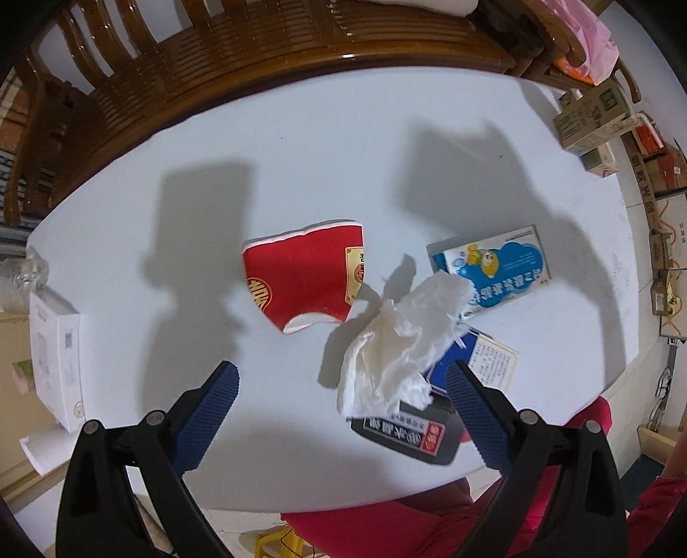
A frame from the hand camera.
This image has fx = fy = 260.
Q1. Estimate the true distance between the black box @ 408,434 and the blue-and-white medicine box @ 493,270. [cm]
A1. 15.3

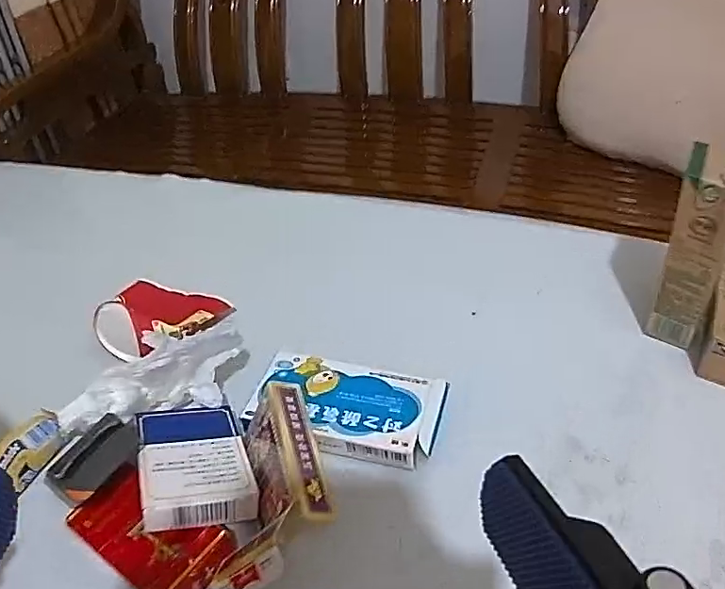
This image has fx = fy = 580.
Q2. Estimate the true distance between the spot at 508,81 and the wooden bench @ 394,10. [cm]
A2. 31.3

